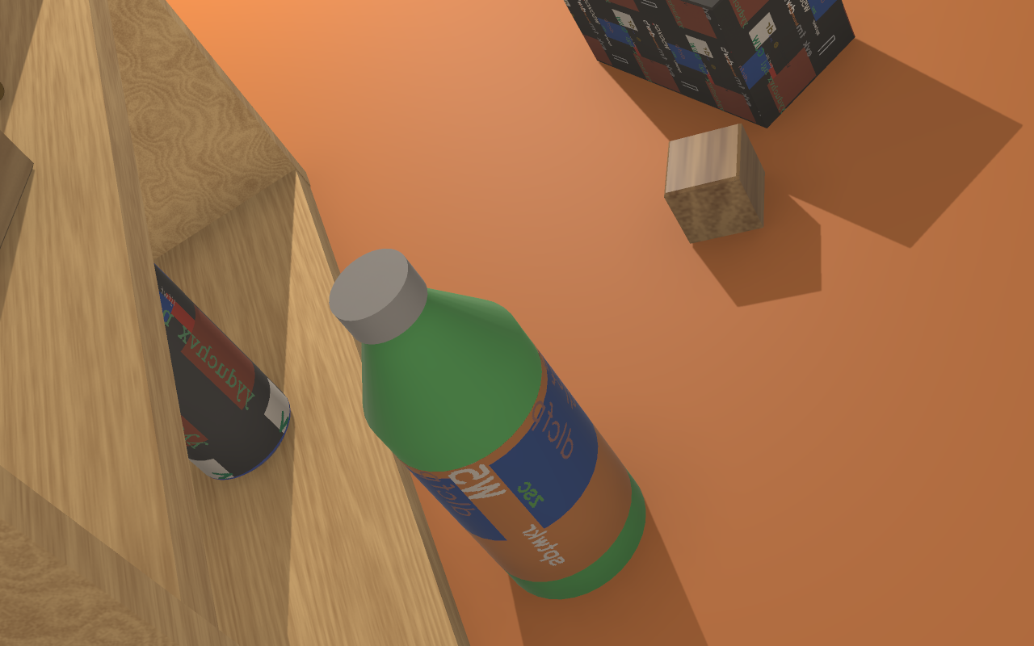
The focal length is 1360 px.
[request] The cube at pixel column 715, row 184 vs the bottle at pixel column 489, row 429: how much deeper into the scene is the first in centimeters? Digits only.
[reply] 13.1
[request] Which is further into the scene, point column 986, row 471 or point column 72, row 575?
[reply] point column 986, row 471
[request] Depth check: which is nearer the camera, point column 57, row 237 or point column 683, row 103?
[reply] point column 57, row 237
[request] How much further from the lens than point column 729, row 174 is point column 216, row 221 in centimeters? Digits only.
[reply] 19.9
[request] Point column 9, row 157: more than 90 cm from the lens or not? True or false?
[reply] False.
